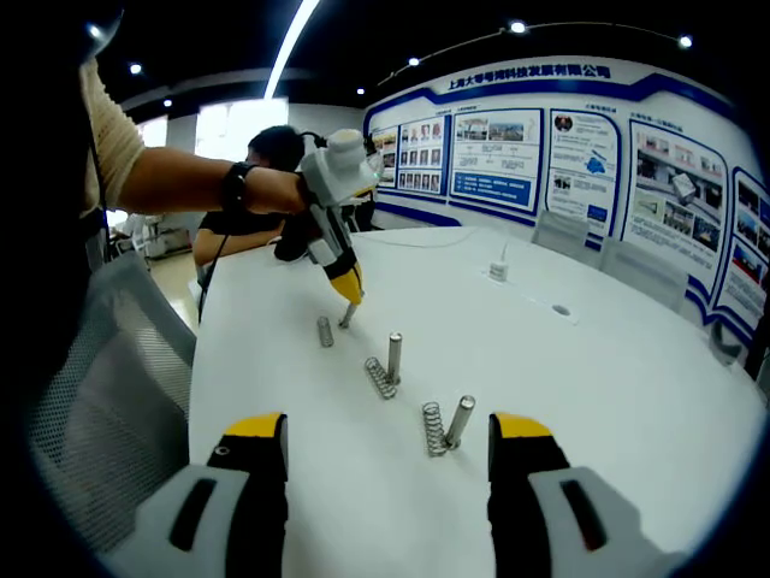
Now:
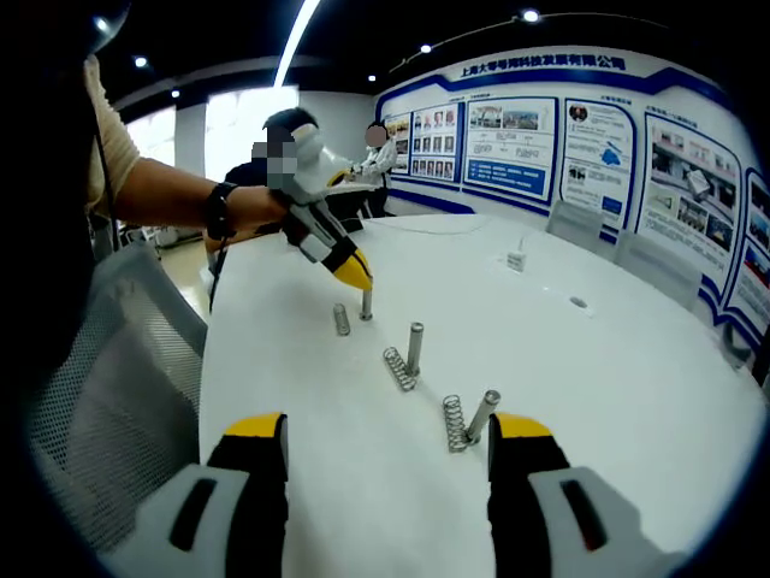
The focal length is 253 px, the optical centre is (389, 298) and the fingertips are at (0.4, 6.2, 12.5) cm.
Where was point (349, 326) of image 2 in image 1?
[332, 338]
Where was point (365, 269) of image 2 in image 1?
[359, 282]
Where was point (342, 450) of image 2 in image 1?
[327, 455]
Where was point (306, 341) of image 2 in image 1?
[290, 351]
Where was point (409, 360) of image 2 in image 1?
[389, 369]
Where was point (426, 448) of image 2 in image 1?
[407, 453]
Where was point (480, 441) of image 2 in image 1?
[460, 445]
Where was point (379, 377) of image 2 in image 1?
[361, 385]
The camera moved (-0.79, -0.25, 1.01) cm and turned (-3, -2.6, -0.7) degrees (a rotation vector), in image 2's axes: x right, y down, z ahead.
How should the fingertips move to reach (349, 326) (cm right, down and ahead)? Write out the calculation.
Same point in image 1: (332, 338)
Lens distortion: small
Corrected for the turn = (332, 338) rotated by (3, 2.6, 0.7) degrees = (344, 324)
Parallax in x = 344 - 349 = -5 px, too small to triangulate
Estimated depth: about 31.0 cm
Right of the camera: about -5.0 cm
Down from the camera: about 3.6 cm
Offset = (right, down, depth) - fingertips = (-5.0, 3.6, 31.0) - (0.4, 6.2, 12.5) = (-5.4, -2.6, 18.5) cm
Would closing now pinch that exact spot? no
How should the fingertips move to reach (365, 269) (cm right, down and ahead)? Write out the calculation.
Same point in image 1: (359, 282)
Lens distortion: small
Corrected for the turn = (359, 282) rotated by (3, 2.6, 0.7) degrees = (371, 268)
Parallax in x = 371 - 365 = 6 px, too small to triangulate
Estimated depth: about 30.2 cm
Right of the camera = (x - centre x) * depth / focal length = (365 - 389) * 30.2 / 253 = -2.9 cm
Down from the camera = (y - centre y) * depth / focal length = (269 - 298) * 30.2 / 253 = -3.5 cm
Offset = (right, down, depth) - fingertips = (-2.9, -3.5, 30.2) - (0.4, 6.2, 12.5) = (-3.3, -9.7, 17.7) cm
Would closing now pinch that exact spot? no
